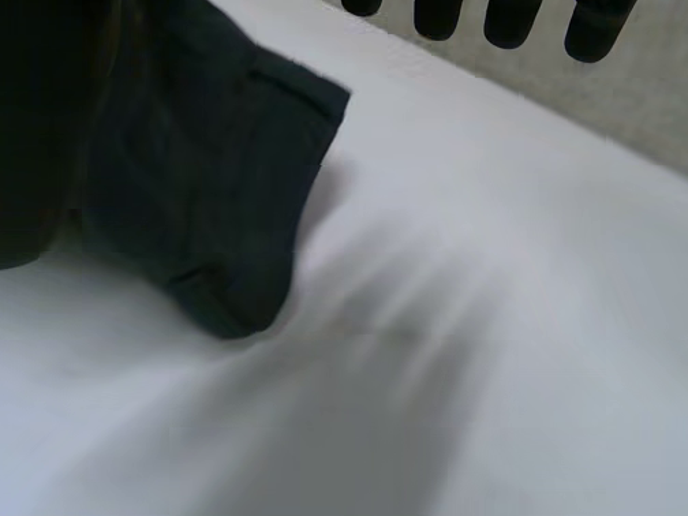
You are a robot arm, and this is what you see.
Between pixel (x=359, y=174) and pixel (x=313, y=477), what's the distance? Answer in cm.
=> 22.5 cm
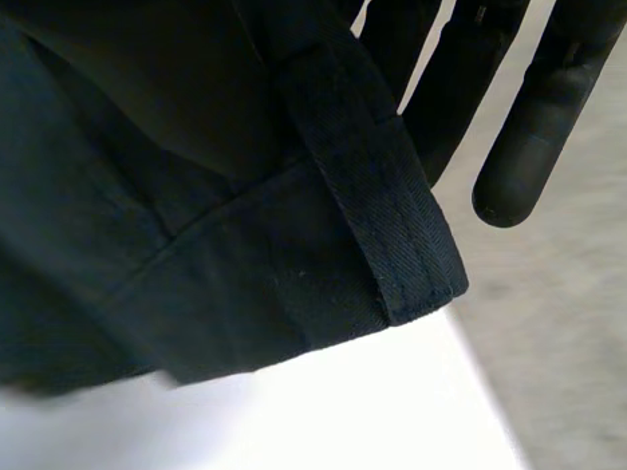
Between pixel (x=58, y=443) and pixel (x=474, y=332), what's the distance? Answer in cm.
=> 52.1 cm
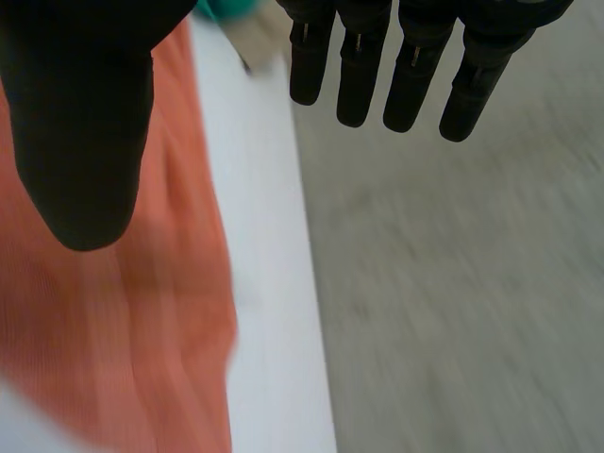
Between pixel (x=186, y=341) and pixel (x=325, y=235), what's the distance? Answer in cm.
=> 36.8 cm
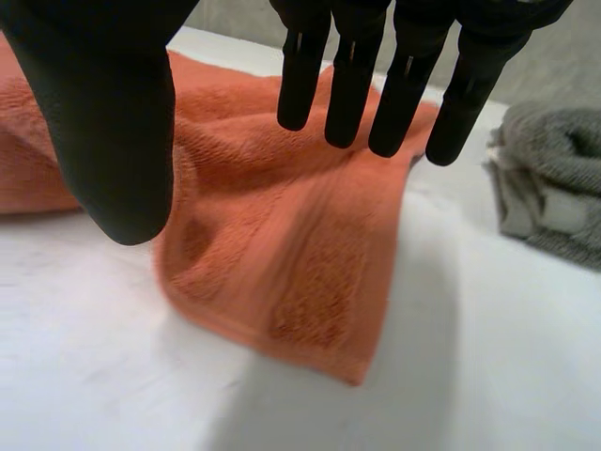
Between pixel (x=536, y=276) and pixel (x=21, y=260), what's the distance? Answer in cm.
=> 26.3 cm
